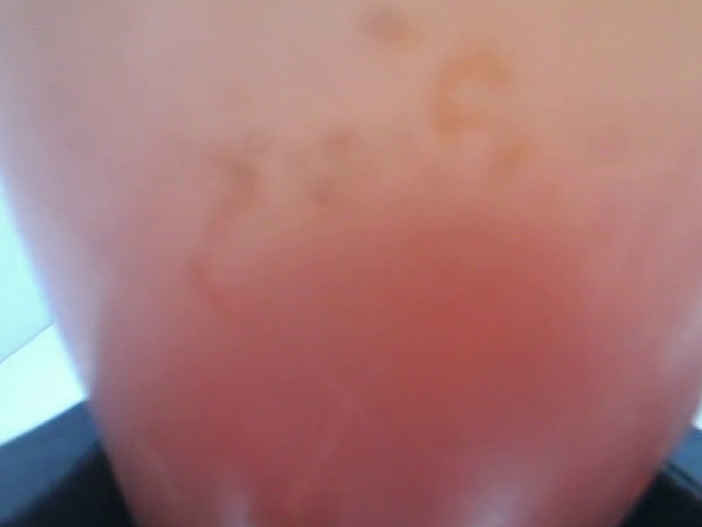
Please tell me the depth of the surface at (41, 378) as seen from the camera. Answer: 34.9cm.
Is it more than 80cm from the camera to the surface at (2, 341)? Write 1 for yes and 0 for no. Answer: 0
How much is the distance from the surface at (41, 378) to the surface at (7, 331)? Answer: 4.1cm.
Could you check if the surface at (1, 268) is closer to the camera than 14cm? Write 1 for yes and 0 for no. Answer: 0
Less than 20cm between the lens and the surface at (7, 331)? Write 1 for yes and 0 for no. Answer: 0
